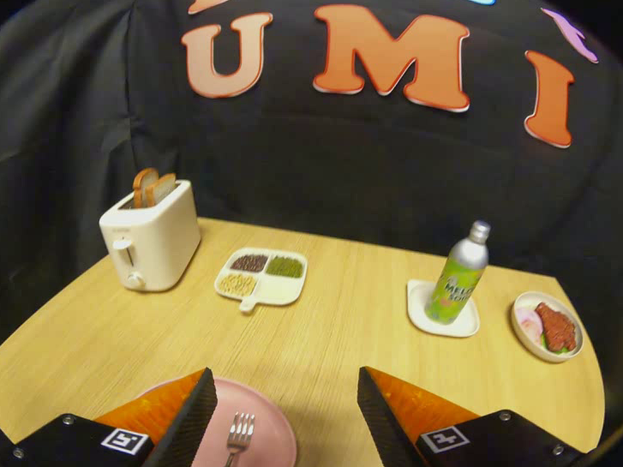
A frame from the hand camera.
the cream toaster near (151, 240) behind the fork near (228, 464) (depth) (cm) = 23.7
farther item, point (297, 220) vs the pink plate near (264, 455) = point (297, 220)
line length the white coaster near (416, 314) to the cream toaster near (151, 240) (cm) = 49.1
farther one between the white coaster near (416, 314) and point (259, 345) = white coaster near (416, 314)
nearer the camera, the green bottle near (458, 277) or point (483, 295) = green bottle near (458, 277)
